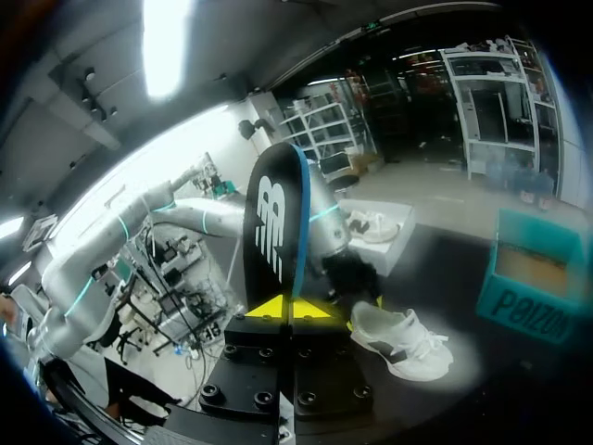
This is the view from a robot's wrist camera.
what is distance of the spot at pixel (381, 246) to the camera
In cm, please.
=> 68.4
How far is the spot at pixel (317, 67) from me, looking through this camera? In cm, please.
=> 351.4
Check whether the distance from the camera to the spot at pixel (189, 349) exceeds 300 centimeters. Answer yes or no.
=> no
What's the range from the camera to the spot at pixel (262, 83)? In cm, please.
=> 429.8
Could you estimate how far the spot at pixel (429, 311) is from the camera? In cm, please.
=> 38.7
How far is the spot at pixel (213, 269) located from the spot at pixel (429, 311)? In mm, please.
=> 2766
